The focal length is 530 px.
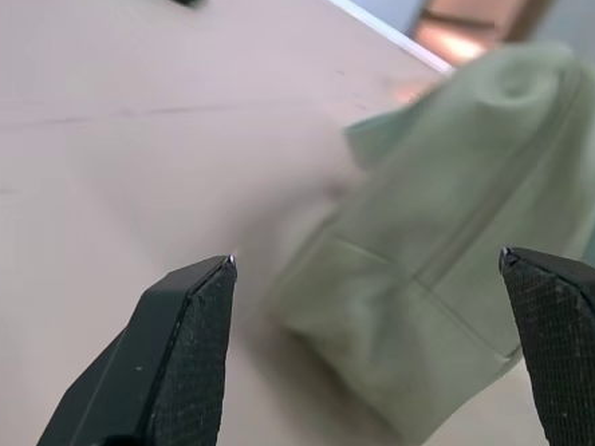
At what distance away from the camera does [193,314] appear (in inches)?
3.02

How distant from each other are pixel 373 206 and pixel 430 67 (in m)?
0.674

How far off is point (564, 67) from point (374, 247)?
98 mm

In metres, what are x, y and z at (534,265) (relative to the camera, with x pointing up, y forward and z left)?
(-0.007, 0.089, -0.041)

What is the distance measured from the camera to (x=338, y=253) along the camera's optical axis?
0.695ft

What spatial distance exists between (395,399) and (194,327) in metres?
0.156

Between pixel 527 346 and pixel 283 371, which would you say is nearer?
pixel 527 346

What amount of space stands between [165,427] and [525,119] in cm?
17.3

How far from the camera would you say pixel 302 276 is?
8.68 inches

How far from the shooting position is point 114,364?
0.220 ft

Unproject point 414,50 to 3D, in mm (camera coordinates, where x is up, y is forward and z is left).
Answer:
(280, 856, -191)

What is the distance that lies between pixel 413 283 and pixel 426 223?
2.4cm

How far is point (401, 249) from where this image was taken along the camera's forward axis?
0.205 metres

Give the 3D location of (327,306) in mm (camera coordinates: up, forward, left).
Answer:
(-34, 217, -13)

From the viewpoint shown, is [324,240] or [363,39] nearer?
[324,240]

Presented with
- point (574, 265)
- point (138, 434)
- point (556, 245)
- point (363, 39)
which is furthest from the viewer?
point (363, 39)

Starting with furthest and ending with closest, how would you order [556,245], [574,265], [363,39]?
[363,39]
[556,245]
[574,265]

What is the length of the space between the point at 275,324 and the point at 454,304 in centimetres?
8.9

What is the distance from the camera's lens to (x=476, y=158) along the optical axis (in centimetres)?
19.7

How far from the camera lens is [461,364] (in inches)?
7.84

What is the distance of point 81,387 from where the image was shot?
2.58 inches

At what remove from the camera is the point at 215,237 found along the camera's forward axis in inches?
11.48
